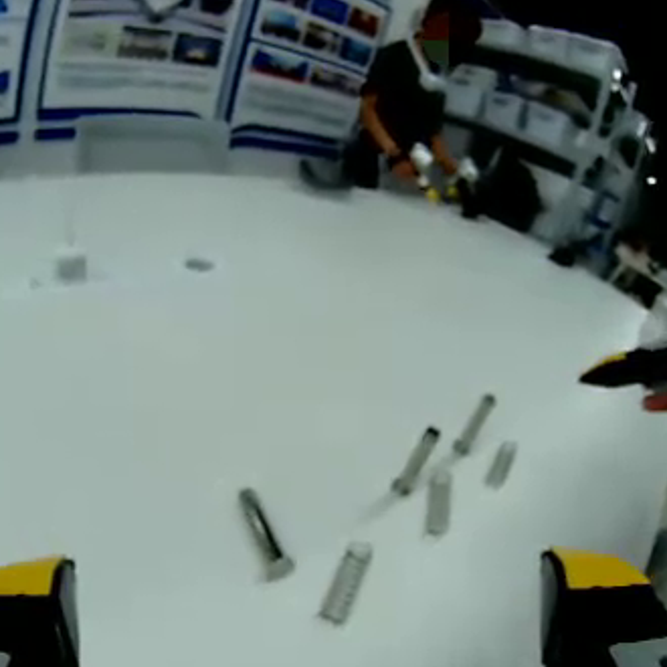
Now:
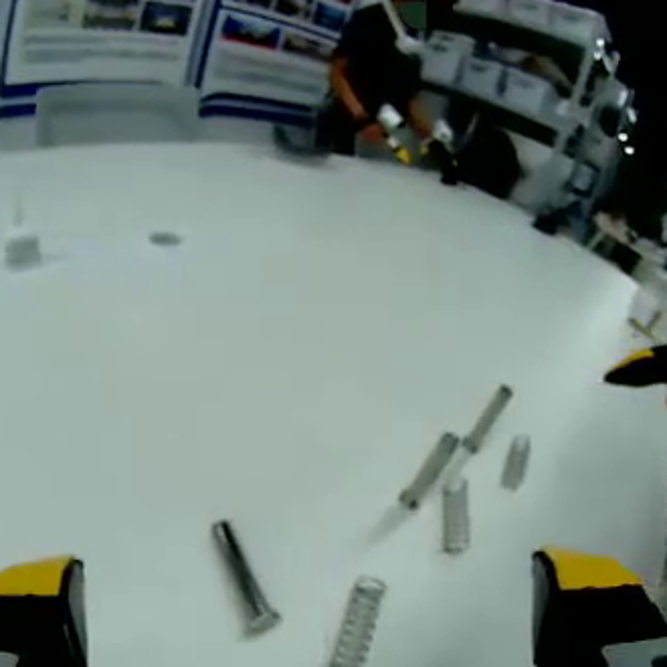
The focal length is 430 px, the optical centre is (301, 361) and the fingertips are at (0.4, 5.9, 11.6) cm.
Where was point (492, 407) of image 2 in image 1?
[478, 413]
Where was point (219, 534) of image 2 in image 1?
[244, 498]
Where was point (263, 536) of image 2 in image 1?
[279, 504]
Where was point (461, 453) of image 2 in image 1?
[449, 452]
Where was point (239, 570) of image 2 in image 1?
[262, 525]
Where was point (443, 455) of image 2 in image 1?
[427, 448]
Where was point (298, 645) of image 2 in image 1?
[300, 592]
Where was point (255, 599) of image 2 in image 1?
[277, 545]
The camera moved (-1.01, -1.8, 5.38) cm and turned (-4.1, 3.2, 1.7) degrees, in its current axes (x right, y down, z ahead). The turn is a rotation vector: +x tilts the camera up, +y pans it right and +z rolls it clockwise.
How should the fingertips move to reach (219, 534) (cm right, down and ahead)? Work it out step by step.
Match in image 1: (244, 498)
Lens distortion: noticeable, but triangulation still works here
Without the rotation = (244, 498) rotated by (4.1, -3.2, -1.7) degrees = (224, 468)
Disparity in y = 468 - 534 = -66 px
Pixels from centre = 468 - 361 = 107 px
Depth = (focal length * move down - pixels from centre * move ahead) / disparity = (430 * (-1.8) - 107 * 5.38) / (-66) = (-774 - 575.66) / (-66) = -1349.66 / (-66) = 20.4 cm
Right of the camera: about -4.2 cm
Down from the camera: about 8.9 cm
Offset = (right, down, depth) - fingertips = (-4.2, 8.9, 20.4) - (0.4, 5.9, 11.6) = (-4.6, 3.0, 8.8) cm
If I closed now, would that point be between the fingertips? no
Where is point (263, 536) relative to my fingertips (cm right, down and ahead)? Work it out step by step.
Match in image 1: (279, 504)
Lens distortion: small
Without the rotation = (279, 504) rotated by (4.1, -3.2, -1.7) degrees = (259, 472)
Disparity in y = 472 - 536 = -64 px
Pixels from centre = 472 - 361 = 111 px
Depth = (focal length * move down - pixels from centre * move ahead) / disparity = (430 * (-1.8) - 111 * 5.38) / (-64) = (-774 - 597.18) / (-64) = -1371.18 / (-64) = 21.4 cm
Right of the camera: about -2.0 cm
Down from the camera: about 9.3 cm
Offset = (right, down, depth) - fingertips = (-2.0, 9.3, 21.4) - (0.4, 5.9, 11.6) = (-2.4, 3.4, 9.8) cm
If I closed now, would that point be between the fingertips? no
